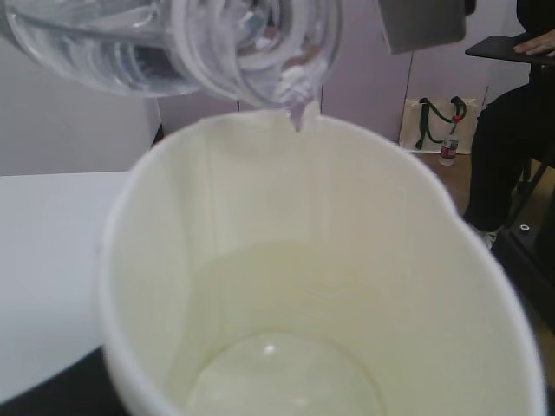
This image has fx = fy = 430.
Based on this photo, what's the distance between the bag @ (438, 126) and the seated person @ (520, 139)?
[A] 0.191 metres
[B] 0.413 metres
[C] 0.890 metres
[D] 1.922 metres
C

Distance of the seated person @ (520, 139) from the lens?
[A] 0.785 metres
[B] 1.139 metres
B

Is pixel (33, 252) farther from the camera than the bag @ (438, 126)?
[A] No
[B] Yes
A

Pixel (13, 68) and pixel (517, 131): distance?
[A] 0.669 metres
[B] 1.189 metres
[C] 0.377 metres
B

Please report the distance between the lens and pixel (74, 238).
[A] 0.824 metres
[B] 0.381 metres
B

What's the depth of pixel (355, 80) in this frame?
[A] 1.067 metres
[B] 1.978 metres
B

